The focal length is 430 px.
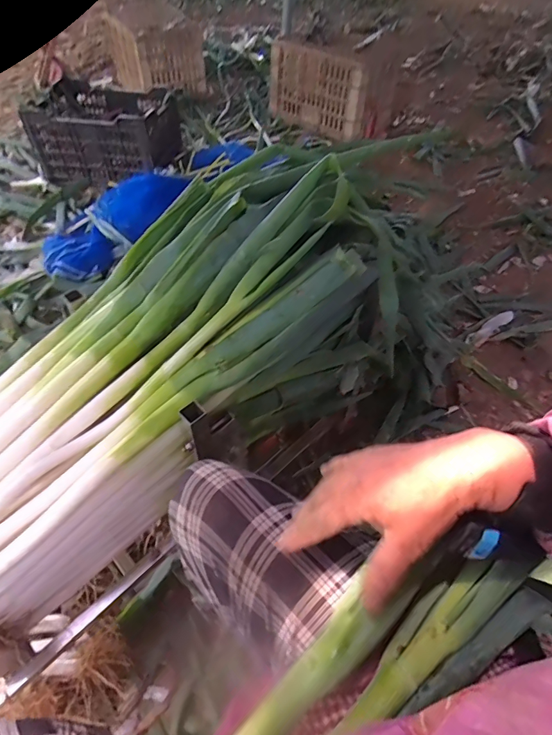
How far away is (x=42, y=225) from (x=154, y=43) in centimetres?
108.5

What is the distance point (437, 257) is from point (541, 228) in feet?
1.520

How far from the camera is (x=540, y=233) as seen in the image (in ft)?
4.943

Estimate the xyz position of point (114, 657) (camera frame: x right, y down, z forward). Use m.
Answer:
(-0.255, 0.458, 0.677)

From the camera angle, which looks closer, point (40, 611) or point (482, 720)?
point (482, 720)

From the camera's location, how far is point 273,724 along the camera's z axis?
0.299 metres

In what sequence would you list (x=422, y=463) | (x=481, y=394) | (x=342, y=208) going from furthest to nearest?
(x=481, y=394) → (x=342, y=208) → (x=422, y=463)

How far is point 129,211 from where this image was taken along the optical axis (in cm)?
125.2

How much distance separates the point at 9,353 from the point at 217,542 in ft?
2.874

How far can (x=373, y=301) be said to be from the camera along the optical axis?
0.678 meters

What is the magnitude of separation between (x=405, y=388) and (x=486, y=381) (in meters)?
0.268

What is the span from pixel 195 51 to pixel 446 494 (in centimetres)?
236.2

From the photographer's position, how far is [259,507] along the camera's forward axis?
15.62 inches

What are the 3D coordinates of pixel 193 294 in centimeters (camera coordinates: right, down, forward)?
(-10.7, -9.5, 55.6)

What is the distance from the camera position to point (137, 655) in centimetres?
71.5

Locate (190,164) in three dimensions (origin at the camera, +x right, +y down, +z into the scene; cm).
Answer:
(-30.3, -72.3, 152.8)

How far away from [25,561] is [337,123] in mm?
1902

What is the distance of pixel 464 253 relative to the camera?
1470mm

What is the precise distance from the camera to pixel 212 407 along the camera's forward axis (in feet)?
1.868

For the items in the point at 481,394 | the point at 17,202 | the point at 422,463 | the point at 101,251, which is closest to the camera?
the point at 422,463

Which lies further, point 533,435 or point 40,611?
point 40,611

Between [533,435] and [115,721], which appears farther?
[115,721]

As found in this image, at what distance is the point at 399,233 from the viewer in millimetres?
722
